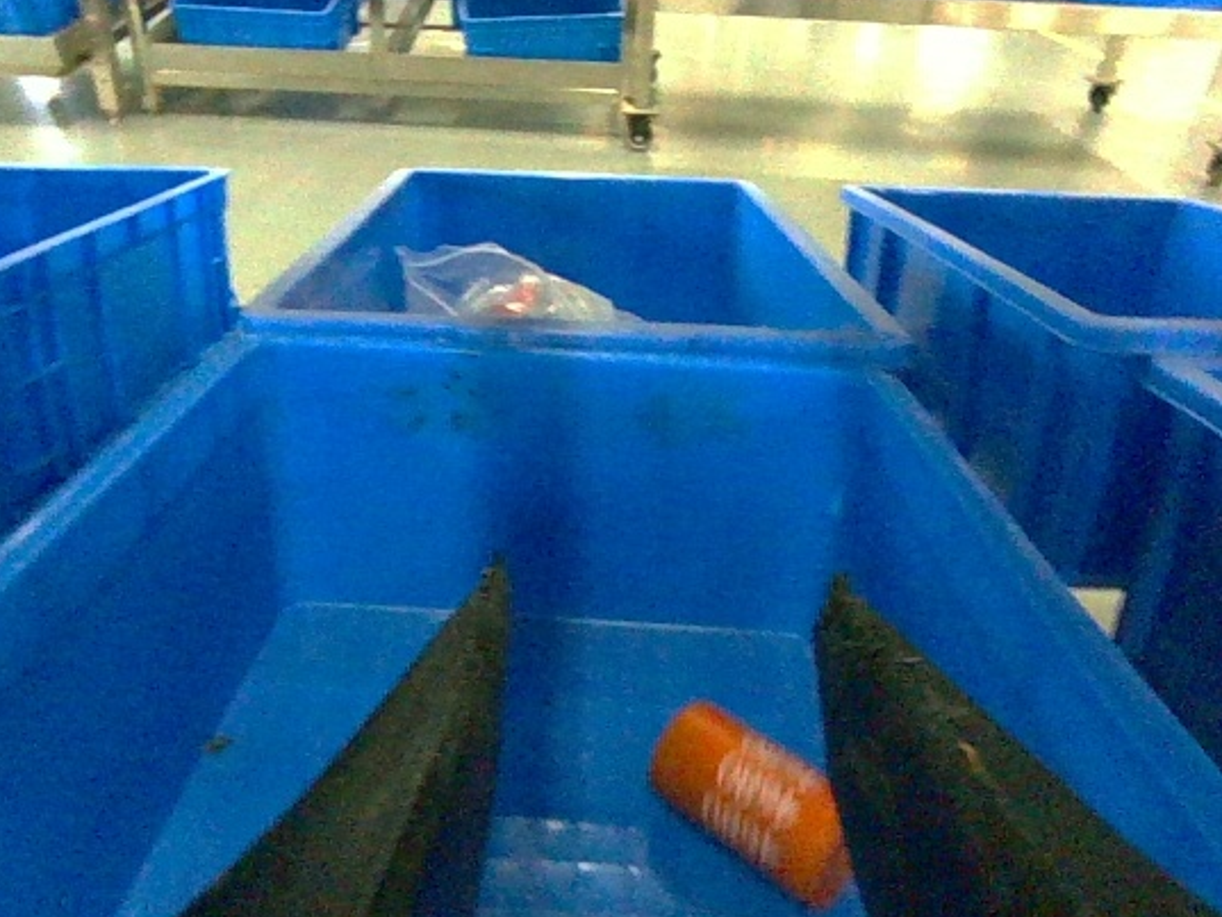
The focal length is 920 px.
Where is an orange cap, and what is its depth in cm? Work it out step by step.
Location: (722, 774)
Opposite edges: (727, 846), (793, 756)
Size in pixels = √((793 − 727)² + (846 − 756)²) = 112 px
True size ≈ 4.3 cm
Depth = focal length × true size / size in pixels = 920 × 4.3 / 112 = 35.3 cm
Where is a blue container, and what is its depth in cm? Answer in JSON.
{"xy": [94, 265], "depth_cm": 65.1}
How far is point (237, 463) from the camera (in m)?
0.43
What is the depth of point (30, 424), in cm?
56.1
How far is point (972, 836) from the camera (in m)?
0.07
